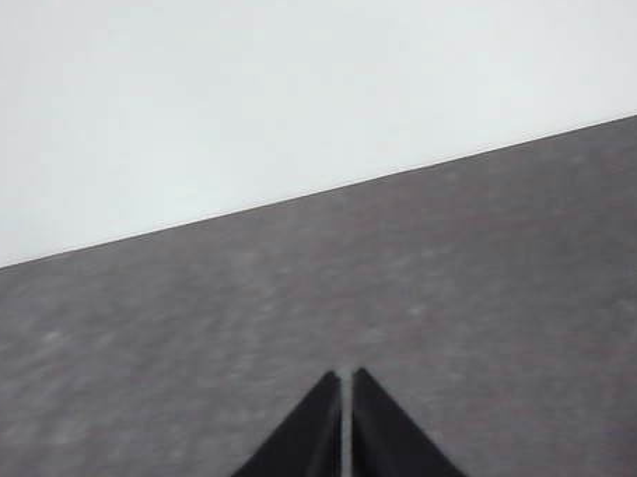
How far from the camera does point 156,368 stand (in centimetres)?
59.2

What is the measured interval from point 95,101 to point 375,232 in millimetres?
365

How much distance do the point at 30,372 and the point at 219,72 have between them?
37.6 centimetres

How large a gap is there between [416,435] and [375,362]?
1.377ft

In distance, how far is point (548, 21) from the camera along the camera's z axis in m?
0.661

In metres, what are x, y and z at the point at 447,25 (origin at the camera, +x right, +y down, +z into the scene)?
(0.138, -0.227, 0.671)

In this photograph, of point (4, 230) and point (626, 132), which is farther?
point (4, 230)

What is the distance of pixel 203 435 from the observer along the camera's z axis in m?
0.500

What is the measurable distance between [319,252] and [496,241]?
18.7 centimetres

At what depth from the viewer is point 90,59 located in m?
0.724

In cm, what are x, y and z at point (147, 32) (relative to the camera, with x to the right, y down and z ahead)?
(-18.6, -22.6, 70.2)

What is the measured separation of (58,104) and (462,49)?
1.540 feet

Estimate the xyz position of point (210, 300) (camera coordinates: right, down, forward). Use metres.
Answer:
(-0.112, 0.064, 0.664)

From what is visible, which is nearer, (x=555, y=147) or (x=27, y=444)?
(x=27, y=444)

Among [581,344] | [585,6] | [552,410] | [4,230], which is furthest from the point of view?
[4,230]

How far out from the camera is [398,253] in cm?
62.6

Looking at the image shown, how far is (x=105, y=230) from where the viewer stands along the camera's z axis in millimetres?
849

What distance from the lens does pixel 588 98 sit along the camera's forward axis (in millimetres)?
702

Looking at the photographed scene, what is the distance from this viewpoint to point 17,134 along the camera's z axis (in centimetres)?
78.2

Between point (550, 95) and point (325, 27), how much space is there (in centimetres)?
26.3

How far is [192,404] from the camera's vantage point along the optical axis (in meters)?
0.534

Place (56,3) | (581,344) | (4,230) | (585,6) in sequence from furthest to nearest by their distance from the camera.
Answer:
(4,230) > (56,3) > (585,6) > (581,344)

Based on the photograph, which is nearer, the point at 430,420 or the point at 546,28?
the point at 430,420
